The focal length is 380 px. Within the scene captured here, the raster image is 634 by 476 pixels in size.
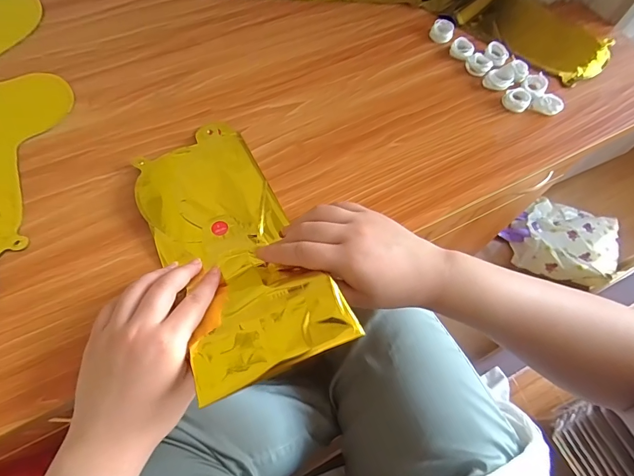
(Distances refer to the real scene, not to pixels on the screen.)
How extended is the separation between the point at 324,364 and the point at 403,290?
12.07 inches

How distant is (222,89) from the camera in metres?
0.446

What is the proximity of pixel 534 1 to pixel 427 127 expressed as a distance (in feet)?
1.001

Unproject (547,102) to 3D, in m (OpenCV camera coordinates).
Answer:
(0.265, -0.156, 0.455)

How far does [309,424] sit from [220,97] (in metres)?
0.433

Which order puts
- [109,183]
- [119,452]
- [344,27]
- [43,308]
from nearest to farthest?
[119,452], [43,308], [109,183], [344,27]

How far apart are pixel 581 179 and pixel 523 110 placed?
1.275 m

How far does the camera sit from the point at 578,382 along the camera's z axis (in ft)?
1.120

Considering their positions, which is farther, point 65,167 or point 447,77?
point 447,77

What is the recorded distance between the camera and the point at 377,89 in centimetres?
45.6

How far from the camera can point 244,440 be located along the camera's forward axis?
44.6 cm

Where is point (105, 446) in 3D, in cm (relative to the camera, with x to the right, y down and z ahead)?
(-14.3, 14.1, 24.9)

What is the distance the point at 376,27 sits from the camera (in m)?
0.511

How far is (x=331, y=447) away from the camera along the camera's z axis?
53.1 centimetres

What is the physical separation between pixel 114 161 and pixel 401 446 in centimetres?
45.5

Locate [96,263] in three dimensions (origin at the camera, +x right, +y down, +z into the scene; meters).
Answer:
(-0.202, 0.024, 0.337)

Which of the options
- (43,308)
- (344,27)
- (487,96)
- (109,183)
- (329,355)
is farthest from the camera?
(329,355)

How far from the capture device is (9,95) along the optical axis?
402 millimetres

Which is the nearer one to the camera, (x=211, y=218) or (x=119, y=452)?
(x=119, y=452)

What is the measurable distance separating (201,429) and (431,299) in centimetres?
30.2

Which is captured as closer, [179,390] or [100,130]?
[179,390]

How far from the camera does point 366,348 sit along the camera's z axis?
502mm

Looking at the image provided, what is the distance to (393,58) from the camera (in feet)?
1.583
